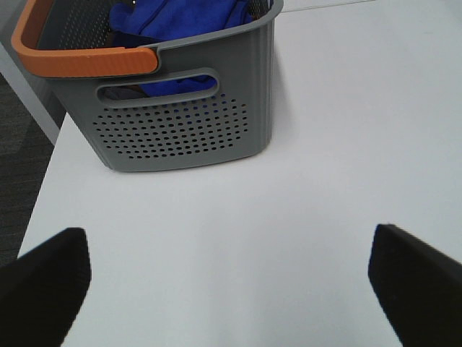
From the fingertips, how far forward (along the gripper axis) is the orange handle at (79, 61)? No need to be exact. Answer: 22 cm
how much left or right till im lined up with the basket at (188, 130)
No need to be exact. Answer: left 4 cm
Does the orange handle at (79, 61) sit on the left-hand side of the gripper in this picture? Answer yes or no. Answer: yes
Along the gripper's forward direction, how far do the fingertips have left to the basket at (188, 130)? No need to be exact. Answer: 28 cm
